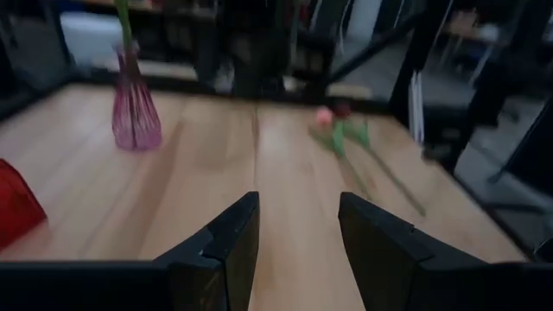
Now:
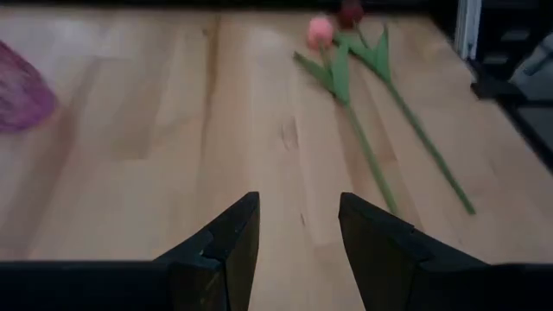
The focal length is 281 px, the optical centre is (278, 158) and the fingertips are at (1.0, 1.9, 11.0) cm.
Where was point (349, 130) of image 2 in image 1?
[346, 170]
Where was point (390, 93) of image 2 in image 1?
[370, 153]
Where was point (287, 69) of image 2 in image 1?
[304, 137]
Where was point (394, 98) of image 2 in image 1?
[373, 156]
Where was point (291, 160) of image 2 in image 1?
[310, 183]
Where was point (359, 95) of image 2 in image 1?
[350, 152]
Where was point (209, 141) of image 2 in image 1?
[259, 168]
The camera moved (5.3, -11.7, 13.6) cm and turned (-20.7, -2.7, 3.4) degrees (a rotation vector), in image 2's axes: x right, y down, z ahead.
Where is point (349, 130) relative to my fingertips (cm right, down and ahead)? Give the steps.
In image 1: (346, 170)
Lens distortion: small
With the camera's turn undone = (346, 170) rotated by (20.7, 2.7, -3.4) degrees = (362, 60)
Parallax in y = 60 - 130 = -70 px
Pixels from centre = 60 - 158 = -98 px
Depth = (focal length × move down - pixels from centre × move ahead) / parallax = (281 × (-11.7) - (-98) × 13.6) / (-70) = (-3287.7 - (-1332.8)) / (-70) = -1954.9 / (-70) = 27.9 cm
Right of the camera = (x - centre x) × depth / focal length = (349 - 278) × 27.9 / 281 = 7.0 cm
Down from the camera = (y - centre y) × depth / focal length = (130 - 158) × 27.9 / 281 = -2.8 cm
From the fingertips = (right, down, depth) - fingertips = (7.0, -2.8, 27.9) - (1.0, 1.9, 11.0) = (6.0, -4.7, 16.9) cm
Is that point where the fingertips would close? no
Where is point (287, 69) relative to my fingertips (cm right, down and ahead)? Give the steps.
In image 1: (304, 137)
Lens distortion: small
With the camera's turn undone = (304, 137) rotated by (20.7, 2.7, -3.4) degrees = (316, 25)
Parallax in y = 25 - 69 = -44 px
Pixels from centre = 25 - 158 = -133 px
Depth = (focal length × move down - pixels from centre × move ahead) / parallax = (281 × (-11.7) - (-133) × 13.6) / (-44) = (-3287.7 - (-1808.8)) / (-44) = -1478.9 / (-44) = 33.6 cm
Right of the camera = (x - centre x) × depth / focal length = (287 - 278) × 33.6 / 281 = 1.1 cm
Down from the camera = (y - centre y) × depth / focal length = (69 - 158) × 33.6 / 281 = -10.6 cm
From the fingertips = (right, down, depth) - fingertips = (1.1, -10.6, 33.6) - (1.0, 1.9, 11.0) = (0.1, -12.5, 22.6) cm
Is that point where the fingertips would close? no
